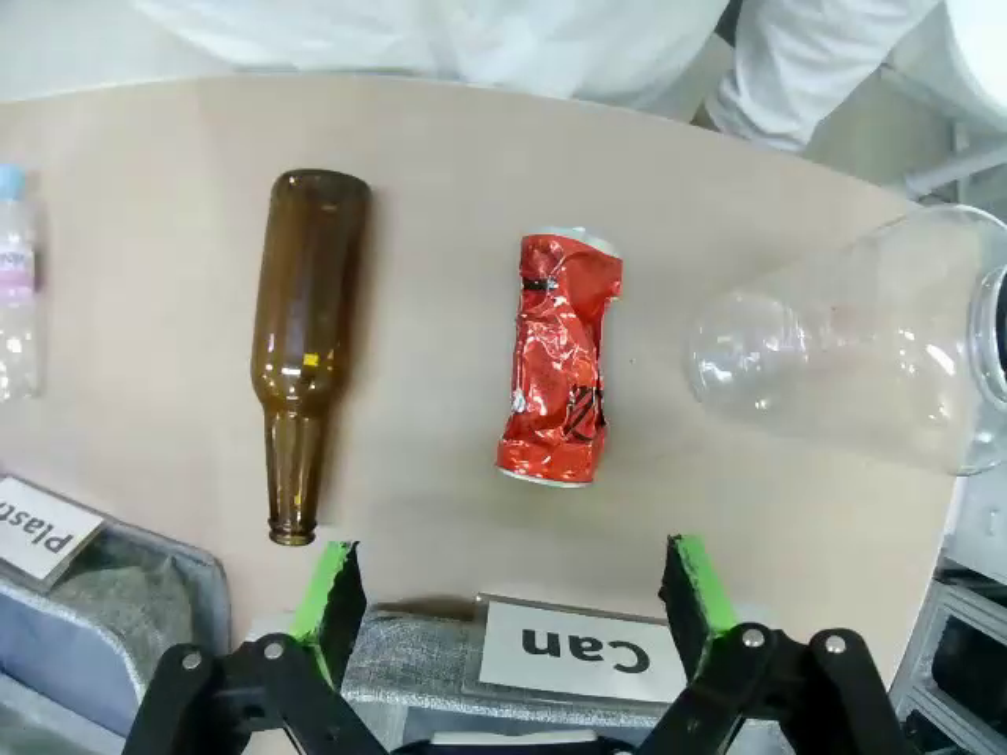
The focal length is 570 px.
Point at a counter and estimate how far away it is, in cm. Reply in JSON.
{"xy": [439, 203], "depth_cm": 31.2}
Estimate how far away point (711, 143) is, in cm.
31.0
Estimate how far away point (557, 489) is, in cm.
31.8
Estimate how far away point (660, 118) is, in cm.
31.1
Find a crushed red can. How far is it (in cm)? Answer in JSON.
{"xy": [554, 357], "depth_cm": 27.8}
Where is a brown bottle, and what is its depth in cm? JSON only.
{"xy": [307, 338], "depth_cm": 27.0}
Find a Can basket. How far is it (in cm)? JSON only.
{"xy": [411, 648], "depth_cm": 27.0}
